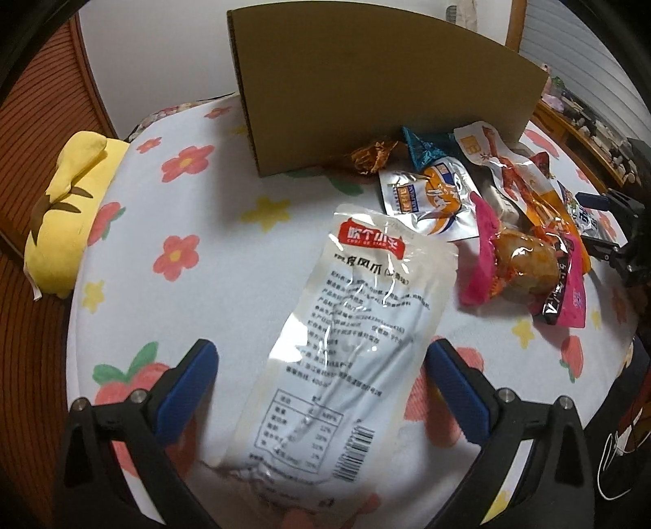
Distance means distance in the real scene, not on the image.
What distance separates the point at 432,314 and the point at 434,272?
1.05 inches

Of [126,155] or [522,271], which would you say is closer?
[522,271]

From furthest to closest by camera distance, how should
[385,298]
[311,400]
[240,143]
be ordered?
1. [240,143]
2. [385,298]
3. [311,400]

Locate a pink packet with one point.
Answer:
(525, 265)

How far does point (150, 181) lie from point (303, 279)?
17.9 centimetres

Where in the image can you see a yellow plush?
[69, 204]

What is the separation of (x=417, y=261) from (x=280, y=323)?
0.265 ft

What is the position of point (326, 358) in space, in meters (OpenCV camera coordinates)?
(0.002, 0.038, 0.105)

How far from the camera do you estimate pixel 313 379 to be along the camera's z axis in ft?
0.33

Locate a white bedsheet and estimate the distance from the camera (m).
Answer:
(212,212), 0.157 m

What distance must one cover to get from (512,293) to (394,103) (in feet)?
0.50

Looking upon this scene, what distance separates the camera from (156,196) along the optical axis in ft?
0.56

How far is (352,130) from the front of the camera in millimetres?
158

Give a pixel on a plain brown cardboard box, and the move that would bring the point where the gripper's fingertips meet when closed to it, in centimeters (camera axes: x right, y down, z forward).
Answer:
(366, 94), offset (2.9, -15.0, 0.2)

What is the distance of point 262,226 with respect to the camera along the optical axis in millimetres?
150

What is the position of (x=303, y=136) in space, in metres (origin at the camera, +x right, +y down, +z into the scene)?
(-0.014, -0.091, 0.152)

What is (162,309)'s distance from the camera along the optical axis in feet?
0.40

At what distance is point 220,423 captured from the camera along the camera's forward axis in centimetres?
9.4

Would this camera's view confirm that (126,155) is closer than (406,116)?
No

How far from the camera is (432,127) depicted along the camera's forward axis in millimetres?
171

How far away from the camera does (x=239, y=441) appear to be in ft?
0.29
